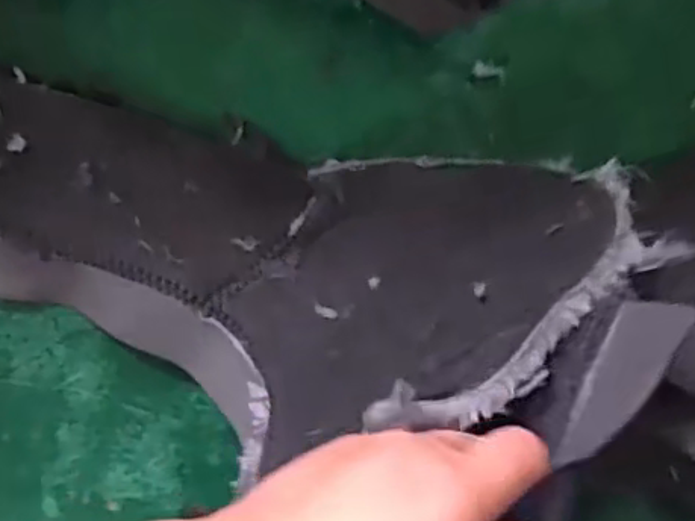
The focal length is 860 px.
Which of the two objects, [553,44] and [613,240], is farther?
[553,44]

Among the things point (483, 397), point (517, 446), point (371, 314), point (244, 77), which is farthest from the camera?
point (244, 77)

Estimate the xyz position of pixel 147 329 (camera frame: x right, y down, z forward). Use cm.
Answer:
(-10.7, 3.7, 44.9)

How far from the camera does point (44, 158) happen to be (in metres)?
0.443

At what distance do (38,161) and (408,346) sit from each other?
21.9 centimetres

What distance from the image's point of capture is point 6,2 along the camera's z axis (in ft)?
1.448

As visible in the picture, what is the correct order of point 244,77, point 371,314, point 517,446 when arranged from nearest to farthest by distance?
point 517,446, point 371,314, point 244,77

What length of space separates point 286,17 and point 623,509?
327 mm

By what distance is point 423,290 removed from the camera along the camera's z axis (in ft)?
1.320

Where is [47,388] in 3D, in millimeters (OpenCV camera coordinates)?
(-170, 72, 467)

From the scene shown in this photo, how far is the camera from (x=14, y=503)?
46.4 cm

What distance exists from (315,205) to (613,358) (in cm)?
18.3

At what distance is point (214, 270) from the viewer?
1.455ft

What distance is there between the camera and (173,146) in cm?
45.7

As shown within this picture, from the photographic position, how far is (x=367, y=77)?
47.4 centimetres

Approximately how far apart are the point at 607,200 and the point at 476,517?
0.178 m

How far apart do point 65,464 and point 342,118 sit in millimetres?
250

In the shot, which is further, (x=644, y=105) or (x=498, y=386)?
(x=644, y=105)

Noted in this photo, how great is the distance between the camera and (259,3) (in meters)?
0.466

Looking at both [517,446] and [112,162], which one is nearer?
[517,446]

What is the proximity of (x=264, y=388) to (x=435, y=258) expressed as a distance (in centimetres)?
10.7

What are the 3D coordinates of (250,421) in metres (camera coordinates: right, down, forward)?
(-0.049, 0.081, 0.422)

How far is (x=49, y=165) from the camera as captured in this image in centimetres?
44.4
